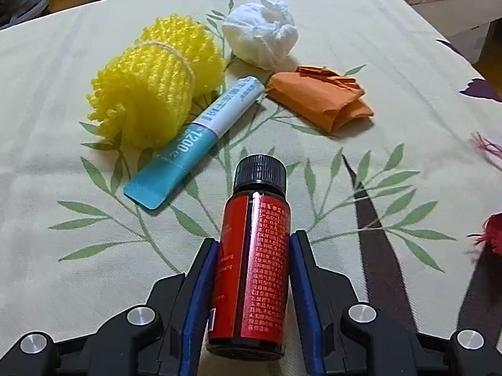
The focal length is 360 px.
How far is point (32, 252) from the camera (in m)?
0.143
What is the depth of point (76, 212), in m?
0.158
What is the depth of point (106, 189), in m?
0.168
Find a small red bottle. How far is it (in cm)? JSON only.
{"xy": [250, 286], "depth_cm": 9.7}
